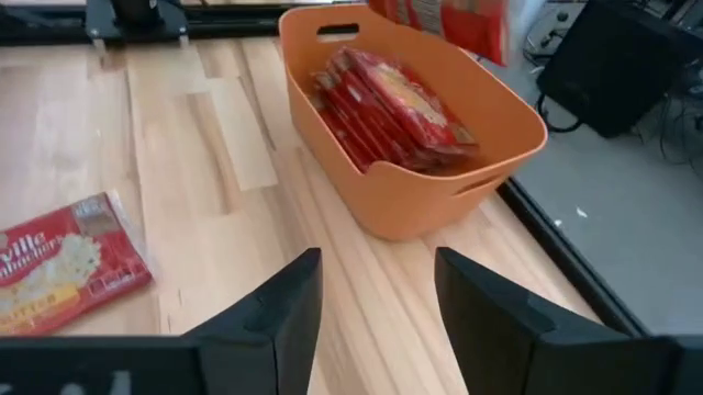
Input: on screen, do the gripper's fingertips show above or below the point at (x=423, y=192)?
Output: below
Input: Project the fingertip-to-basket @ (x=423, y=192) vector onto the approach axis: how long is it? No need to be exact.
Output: 7 inches
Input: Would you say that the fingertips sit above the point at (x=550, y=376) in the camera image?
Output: yes
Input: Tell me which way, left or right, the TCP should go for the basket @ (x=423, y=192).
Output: right
